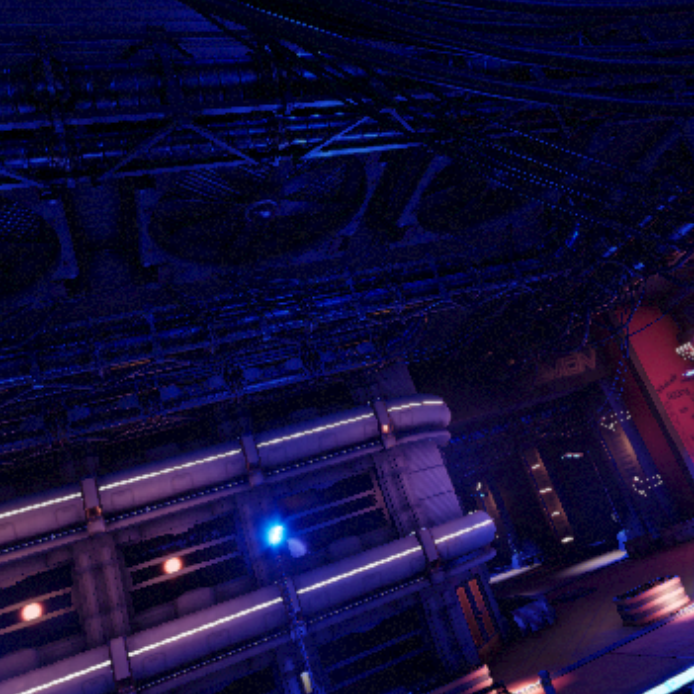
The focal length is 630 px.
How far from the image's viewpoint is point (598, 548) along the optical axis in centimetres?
3909

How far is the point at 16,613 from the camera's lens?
62.1ft

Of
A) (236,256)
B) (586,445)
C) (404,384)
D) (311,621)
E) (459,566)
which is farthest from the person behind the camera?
(586,445)

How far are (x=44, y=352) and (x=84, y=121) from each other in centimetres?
913

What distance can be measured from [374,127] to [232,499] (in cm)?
1582

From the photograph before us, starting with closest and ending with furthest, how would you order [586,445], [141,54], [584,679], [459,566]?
[141,54], [584,679], [459,566], [586,445]

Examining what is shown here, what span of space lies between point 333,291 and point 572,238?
7.88 metres

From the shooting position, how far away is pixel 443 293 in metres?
16.9

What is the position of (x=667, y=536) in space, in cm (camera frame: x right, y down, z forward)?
(1646, 965, 3280)

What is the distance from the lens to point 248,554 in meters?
21.0

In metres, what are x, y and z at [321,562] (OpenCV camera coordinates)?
(-0.83, 7.06, 21.33)

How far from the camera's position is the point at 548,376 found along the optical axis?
3575 cm

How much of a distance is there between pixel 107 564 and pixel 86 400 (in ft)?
17.1

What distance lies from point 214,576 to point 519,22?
19.2 metres

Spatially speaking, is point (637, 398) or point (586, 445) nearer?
point (637, 398)

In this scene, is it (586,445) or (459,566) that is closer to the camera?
(459,566)

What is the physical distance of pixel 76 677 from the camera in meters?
17.6

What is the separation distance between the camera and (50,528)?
19069mm

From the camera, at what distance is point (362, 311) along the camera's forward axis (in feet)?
52.7

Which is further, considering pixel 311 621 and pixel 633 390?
pixel 633 390

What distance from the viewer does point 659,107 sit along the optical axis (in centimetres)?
403

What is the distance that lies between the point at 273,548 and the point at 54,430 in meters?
7.35

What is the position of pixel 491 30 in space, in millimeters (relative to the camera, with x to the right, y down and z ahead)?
(1225, -2686, 5201)
